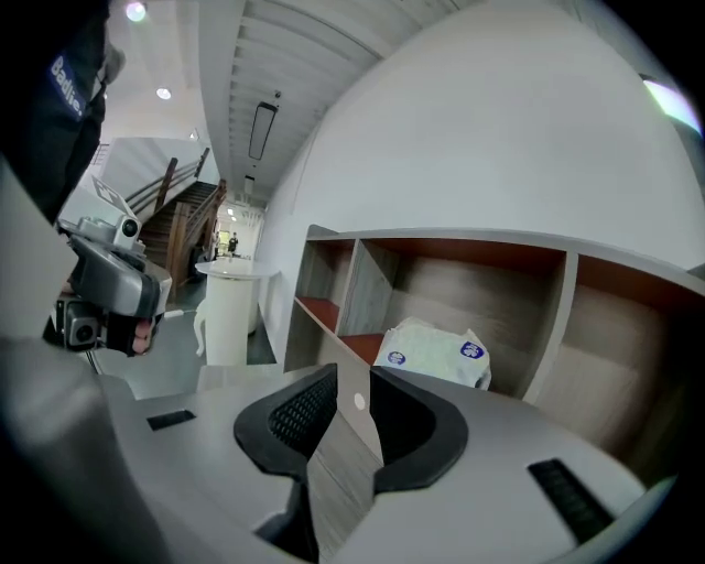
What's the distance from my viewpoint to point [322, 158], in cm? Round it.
Approx. 107 centimeters.
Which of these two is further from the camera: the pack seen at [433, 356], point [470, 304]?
Point [470, 304].
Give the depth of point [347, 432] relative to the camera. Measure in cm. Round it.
Approx. 41 centimeters.
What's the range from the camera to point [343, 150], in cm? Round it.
Approx. 80 centimeters.
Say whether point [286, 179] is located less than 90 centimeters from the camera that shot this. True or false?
False.
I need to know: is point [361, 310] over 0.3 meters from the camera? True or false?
True.
